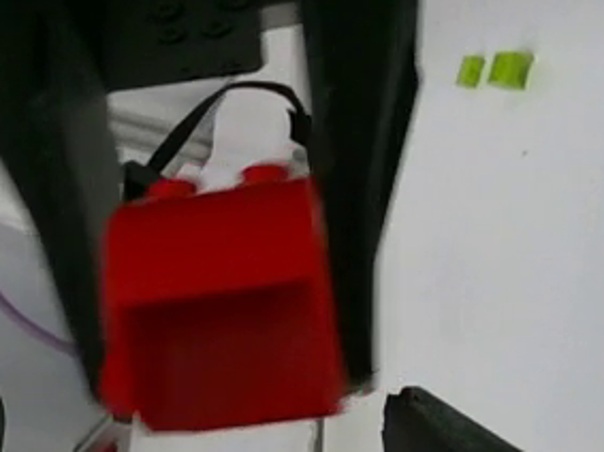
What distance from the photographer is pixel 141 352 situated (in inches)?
4.79

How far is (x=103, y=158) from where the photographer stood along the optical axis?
0.173m

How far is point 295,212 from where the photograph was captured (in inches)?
4.97

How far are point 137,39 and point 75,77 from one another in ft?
0.082

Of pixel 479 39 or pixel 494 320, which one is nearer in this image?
pixel 494 320

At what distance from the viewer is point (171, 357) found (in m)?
0.123

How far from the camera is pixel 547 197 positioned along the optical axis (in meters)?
0.381

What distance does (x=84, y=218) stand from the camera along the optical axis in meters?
0.149

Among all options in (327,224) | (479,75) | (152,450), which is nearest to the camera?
(327,224)

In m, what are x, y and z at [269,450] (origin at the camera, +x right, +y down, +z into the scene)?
(-0.023, 0.160, 0.590)

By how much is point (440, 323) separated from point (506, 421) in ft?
0.268

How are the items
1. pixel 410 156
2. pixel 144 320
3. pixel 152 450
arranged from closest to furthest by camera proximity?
pixel 144 320 < pixel 410 156 < pixel 152 450

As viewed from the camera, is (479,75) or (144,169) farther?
(144,169)

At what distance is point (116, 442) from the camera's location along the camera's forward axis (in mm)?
1057

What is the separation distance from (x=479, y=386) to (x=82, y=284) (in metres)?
0.278

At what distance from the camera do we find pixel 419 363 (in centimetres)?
44.6

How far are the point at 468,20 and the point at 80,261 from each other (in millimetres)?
383

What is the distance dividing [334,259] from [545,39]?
0.301m

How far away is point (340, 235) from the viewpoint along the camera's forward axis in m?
0.147

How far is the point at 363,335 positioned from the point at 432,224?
0.321m

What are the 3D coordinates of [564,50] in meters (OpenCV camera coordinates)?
(0.117, -0.079, 0.397)

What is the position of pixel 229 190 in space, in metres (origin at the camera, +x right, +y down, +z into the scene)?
(-0.011, -0.005, 0.131)

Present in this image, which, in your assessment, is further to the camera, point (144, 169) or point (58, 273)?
point (144, 169)
